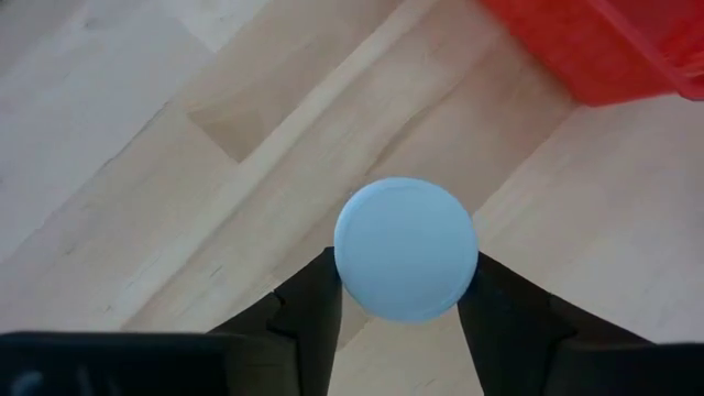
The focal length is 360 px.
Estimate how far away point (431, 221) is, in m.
0.08
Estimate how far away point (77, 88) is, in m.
0.16
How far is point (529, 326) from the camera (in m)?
0.06
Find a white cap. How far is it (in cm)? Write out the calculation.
Pixel: (407, 251)
Opposite edges: (334, 250), (477, 250)
Apparent size = 477 - 334 = 143 px
Real size ≈ 3.4 cm
Distance from the camera = focal length × real size / apparent size = 360 × 3.4 / 143 = 8.6 cm
